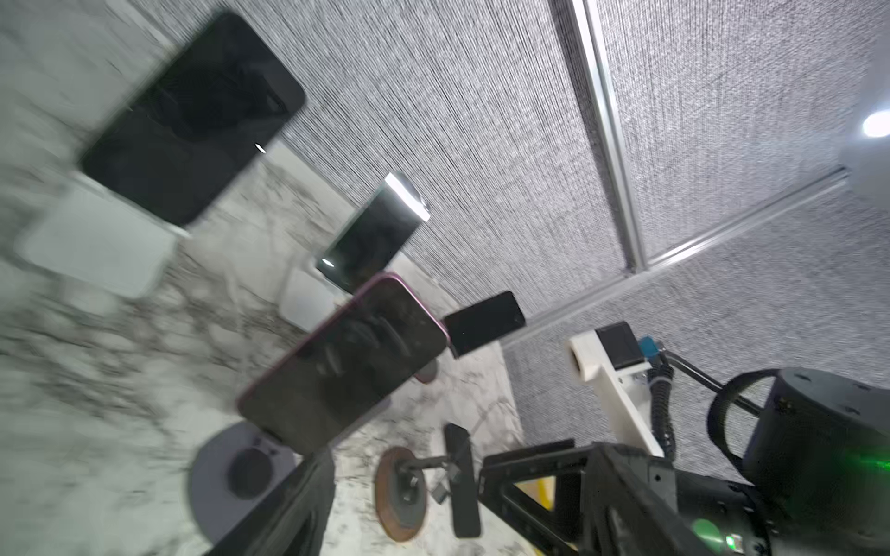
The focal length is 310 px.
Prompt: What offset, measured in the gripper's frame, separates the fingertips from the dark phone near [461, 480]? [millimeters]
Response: 10 mm right / 362 mm down / 224 mm forward

